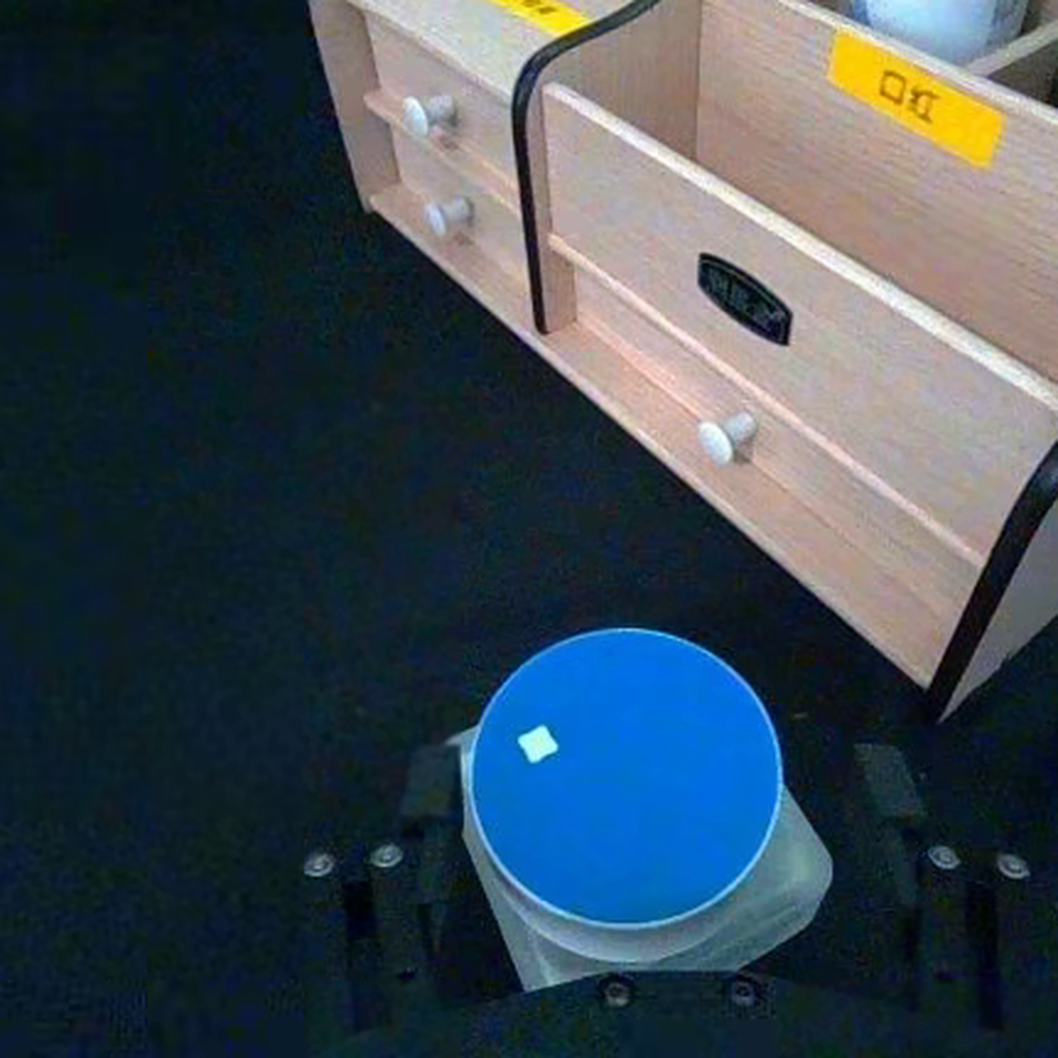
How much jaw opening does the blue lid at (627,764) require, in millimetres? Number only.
53

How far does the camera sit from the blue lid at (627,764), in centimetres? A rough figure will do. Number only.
17

